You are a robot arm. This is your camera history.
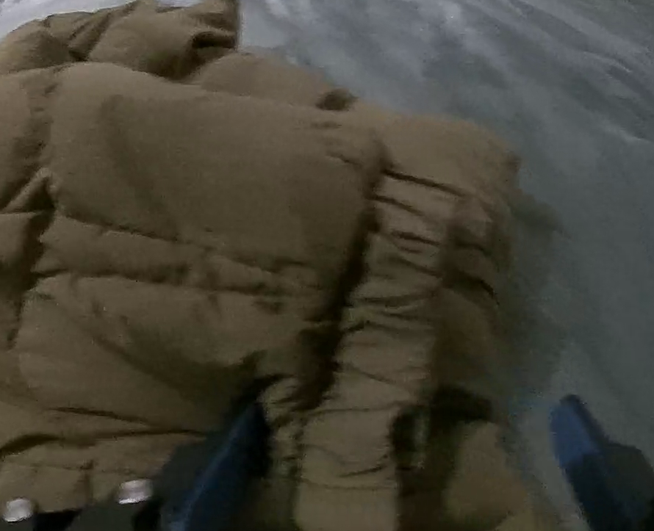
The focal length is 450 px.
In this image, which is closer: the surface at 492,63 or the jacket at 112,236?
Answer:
jacket at 112,236
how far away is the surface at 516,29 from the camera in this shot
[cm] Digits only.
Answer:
39.6
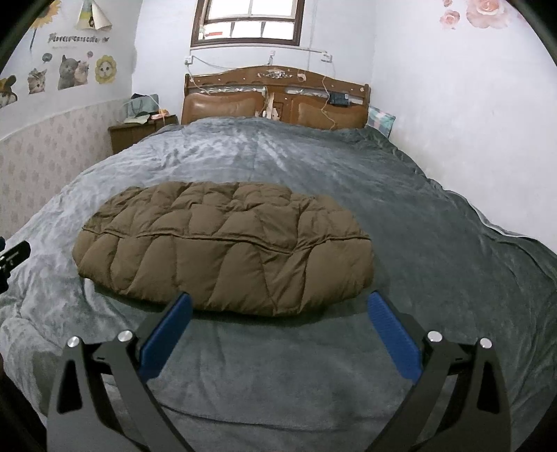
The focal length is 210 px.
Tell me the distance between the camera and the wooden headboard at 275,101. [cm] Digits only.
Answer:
164.3
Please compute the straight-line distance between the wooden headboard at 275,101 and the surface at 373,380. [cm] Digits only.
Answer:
195.5
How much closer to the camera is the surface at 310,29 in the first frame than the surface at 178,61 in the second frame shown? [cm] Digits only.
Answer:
109.1
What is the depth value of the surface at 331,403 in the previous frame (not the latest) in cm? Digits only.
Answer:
9.8
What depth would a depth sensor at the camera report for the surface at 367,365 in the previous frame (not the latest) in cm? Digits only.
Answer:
10.1
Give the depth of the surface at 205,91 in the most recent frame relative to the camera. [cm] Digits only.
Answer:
163.7
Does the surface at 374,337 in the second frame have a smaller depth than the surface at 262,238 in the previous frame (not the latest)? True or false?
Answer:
false
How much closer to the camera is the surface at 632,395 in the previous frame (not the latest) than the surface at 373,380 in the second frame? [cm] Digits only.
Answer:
5.8
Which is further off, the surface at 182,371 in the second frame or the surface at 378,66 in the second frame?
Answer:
surface at 378,66 in the second frame
